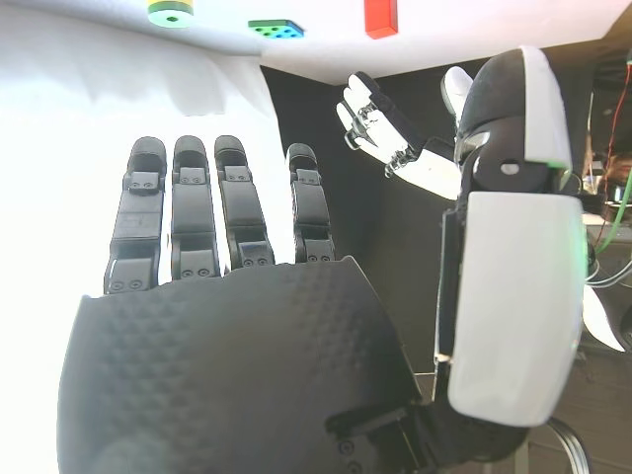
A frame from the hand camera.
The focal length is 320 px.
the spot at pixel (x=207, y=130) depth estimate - 571mm
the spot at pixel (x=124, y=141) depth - 463mm
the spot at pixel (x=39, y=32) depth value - 370mm
